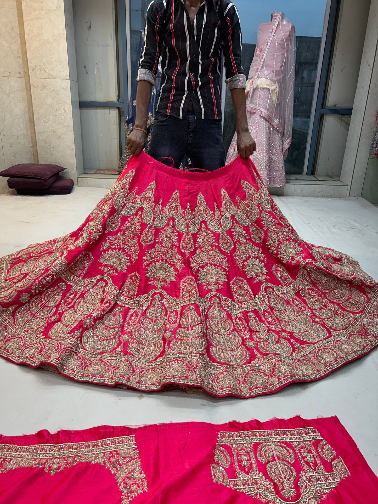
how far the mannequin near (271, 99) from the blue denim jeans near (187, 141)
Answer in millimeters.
1724 millimeters
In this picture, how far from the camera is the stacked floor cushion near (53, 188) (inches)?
178.2 inches
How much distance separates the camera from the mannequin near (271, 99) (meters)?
4.372 meters
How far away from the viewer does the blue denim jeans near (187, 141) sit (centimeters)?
292.4 centimeters
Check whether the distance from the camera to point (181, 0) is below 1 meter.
no
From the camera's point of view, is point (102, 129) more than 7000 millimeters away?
no
